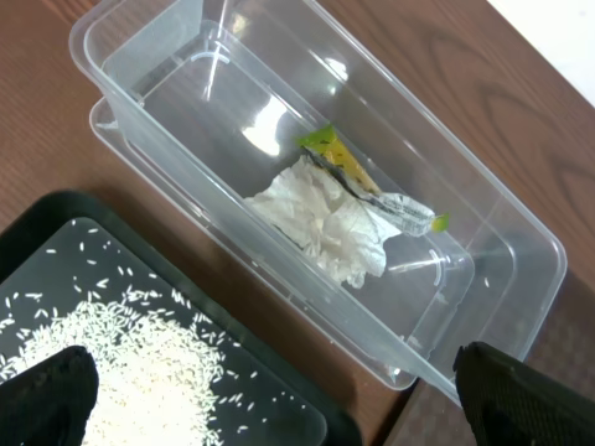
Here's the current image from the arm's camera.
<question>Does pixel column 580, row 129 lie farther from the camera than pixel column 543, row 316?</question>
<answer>yes</answer>
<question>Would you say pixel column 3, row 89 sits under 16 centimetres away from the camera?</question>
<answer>no</answer>
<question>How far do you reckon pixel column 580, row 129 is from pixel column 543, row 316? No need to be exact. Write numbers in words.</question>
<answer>thirty centimetres</answer>
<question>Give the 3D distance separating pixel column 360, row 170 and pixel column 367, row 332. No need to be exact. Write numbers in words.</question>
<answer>thirteen centimetres</answer>
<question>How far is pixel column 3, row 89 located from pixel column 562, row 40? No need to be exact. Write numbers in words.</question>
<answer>fifty-three centimetres</answer>
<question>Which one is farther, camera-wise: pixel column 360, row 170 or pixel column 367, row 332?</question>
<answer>pixel column 360, row 170</answer>
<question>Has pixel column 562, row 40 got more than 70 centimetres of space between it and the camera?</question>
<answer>no</answer>
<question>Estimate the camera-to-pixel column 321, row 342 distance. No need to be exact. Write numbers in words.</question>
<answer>thirty-two centimetres</answer>
